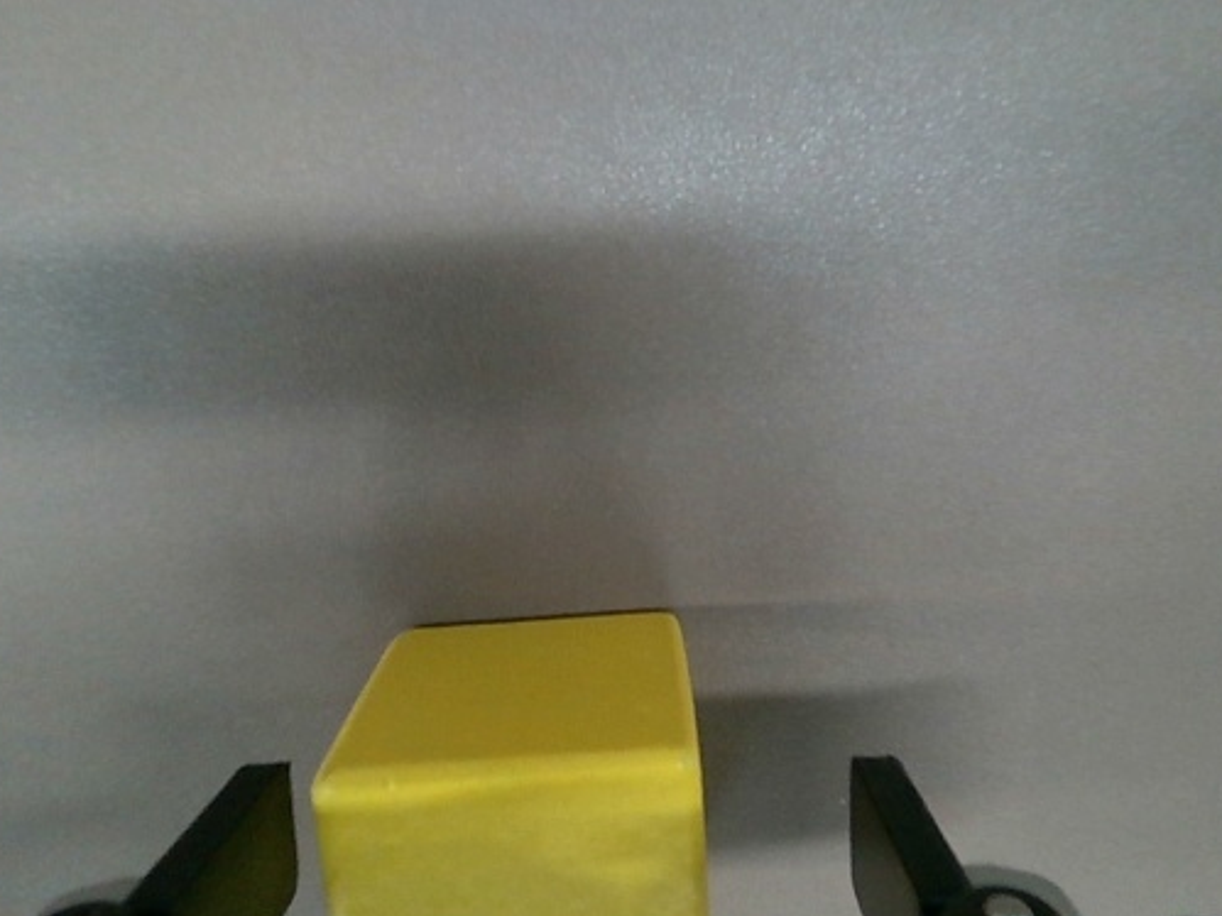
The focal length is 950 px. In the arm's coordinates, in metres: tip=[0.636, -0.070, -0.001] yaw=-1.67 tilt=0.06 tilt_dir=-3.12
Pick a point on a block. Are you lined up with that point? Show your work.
Block: at (510, 824)
Where the gripper would land: (573, 777)
Offset right in the image ≈ -0.005 m
Offset up in the image ≈ 0.019 m (measured parallel to the ground, though from here the point appears below the landing spot)
Image right, in the arm's axes = (cos(yaw), sin(yaw)) = (cos(-1.67), sin(-1.67)) = (-0.099, -0.995)
Image up, in the arm's axes = (-sin(yaw), cos(yaw)) = (0.995, -0.099)
Move = offset right · image right + offset up · image up = -0.005 · (-0.099, -0.995) + 0.019 · (0.995, -0.099) = (0.019, 0.003) m
New position = tip + move = (0.636, -0.070) + (0.019, 0.003) = (0.655, -0.067) m
Length of the move = √(0.019² + 0.003²) = 0.019 m
Lined up (within 0.02 m)? 0.019 < 0.02, so yes
